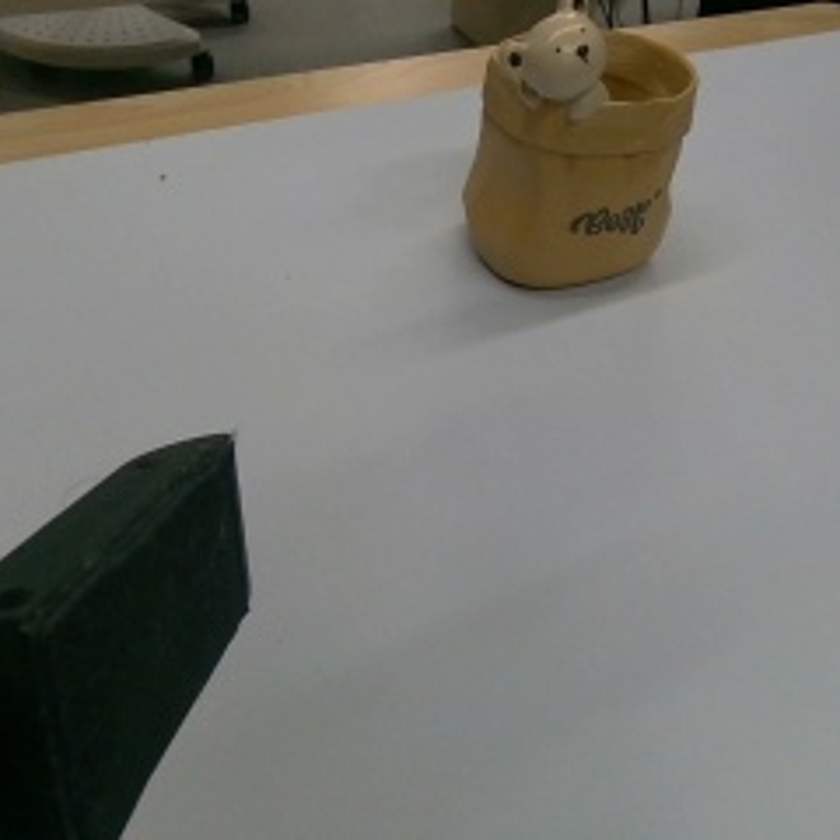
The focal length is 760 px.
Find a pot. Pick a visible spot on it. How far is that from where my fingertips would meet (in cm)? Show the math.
Where the fingertips would meet: at (569, 469), depth: about 11.4 cm
Pot: at (575, 162), depth: about 26.7 cm
Ahead = object depth - fingertip depth = 26.7 - 11.4 = 15.3 cm
Right of the fingertips: about 1.5 cm
Down from the fingertips: about -9.8 cm
Distance = sqrt(ahead^2 + right^2 + down^2) = sqrt(15.3^2 + 1.5^2 + (-9.8)^2) = 18.2 cm
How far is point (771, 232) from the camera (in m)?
0.353
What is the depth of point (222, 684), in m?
0.188
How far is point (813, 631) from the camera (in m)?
0.212
